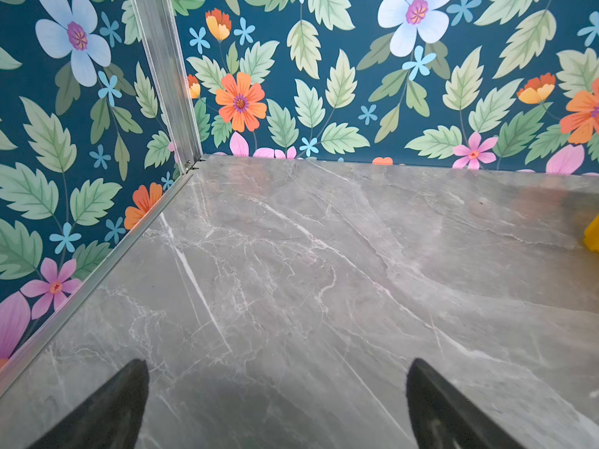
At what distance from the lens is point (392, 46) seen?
0.373m

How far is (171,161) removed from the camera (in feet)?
1.487

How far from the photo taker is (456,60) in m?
0.372

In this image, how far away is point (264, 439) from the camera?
0.161 metres

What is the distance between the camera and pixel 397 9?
1.150 ft

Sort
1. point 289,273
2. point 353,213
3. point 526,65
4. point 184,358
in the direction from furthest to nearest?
point 526,65
point 353,213
point 289,273
point 184,358

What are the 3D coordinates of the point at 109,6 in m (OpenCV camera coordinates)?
(-0.230, -0.247, 0.299)

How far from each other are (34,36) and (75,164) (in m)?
0.114

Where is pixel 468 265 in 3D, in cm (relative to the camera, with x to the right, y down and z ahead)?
(16.4, 3.8, 27.0)

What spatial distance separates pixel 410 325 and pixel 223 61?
0.427 metres

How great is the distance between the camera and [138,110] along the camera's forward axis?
0.366 meters

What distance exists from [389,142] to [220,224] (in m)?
0.306

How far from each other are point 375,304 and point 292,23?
368 mm

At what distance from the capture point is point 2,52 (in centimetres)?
20.3

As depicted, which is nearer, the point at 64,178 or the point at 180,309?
the point at 180,309

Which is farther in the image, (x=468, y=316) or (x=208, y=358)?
(x=468, y=316)

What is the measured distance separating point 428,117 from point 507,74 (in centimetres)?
10.0

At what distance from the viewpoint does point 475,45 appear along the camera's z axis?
0.361m

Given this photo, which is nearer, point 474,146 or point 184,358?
point 184,358

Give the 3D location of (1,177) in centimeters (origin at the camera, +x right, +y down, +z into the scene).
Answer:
(-26.1, -3.8, 21.2)

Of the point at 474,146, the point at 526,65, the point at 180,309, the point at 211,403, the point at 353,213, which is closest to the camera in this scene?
the point at 211,403

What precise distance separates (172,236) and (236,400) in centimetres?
19.3

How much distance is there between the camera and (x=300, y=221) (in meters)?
0.323
